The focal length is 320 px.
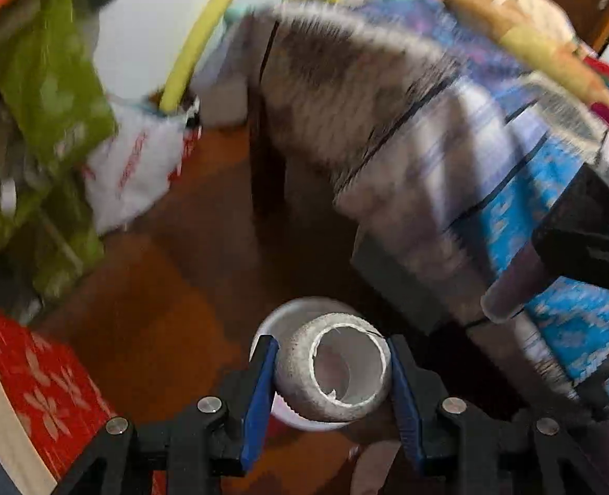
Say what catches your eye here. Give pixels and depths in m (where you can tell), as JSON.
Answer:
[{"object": "red flowered box", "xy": [40, 387]}, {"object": "white-and-red plastic bag", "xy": [134, 163], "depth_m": 0.637}, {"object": "grey-white tape roll", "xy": [296, 372], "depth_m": 0.091}, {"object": "yellow hoop", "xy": [207, 22]}, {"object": "white round container", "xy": [304, 306], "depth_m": 0.453}, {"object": "blue patterned blanket", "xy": [584, 328], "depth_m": 0.243}]

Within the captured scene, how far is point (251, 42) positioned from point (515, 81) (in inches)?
14.93

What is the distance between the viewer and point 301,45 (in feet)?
1.042

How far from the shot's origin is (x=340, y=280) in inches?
27.17

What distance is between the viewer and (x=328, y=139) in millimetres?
356

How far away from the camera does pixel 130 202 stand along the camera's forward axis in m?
0.678

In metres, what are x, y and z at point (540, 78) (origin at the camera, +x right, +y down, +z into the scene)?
(0.412, -0.315, 0.399)

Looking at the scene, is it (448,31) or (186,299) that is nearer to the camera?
(448,31)

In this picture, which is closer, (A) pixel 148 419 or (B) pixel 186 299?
(A) pixel 148 419

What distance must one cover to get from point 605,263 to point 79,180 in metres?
0.854

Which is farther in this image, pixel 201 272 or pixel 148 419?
pixel 201 272

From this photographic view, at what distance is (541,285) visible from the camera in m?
0.109

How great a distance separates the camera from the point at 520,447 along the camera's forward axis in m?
0.053

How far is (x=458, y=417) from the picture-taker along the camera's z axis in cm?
6.4

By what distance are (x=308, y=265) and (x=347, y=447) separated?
15.34 inches

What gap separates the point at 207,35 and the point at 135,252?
663 millimetres

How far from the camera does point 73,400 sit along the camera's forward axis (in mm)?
369

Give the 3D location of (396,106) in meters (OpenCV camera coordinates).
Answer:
(0.085, -0.137, 0.278)
